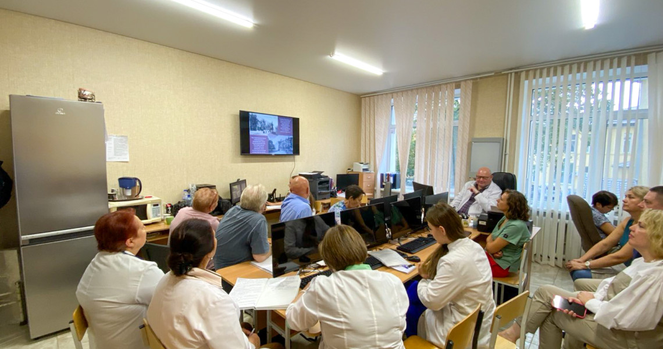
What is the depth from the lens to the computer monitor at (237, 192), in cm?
404.7
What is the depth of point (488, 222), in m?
3.07
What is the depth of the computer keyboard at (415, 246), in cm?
262.7
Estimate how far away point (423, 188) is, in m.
3.55
